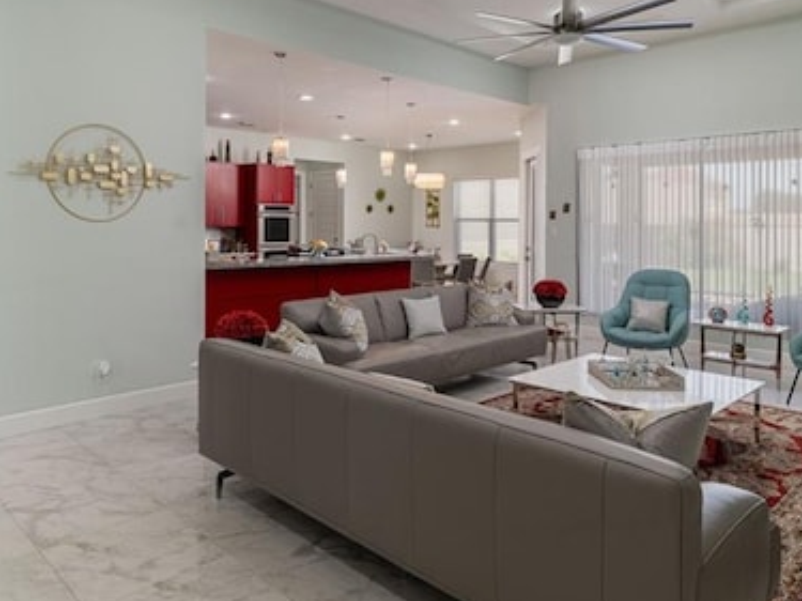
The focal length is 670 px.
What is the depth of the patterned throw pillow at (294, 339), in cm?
336.9
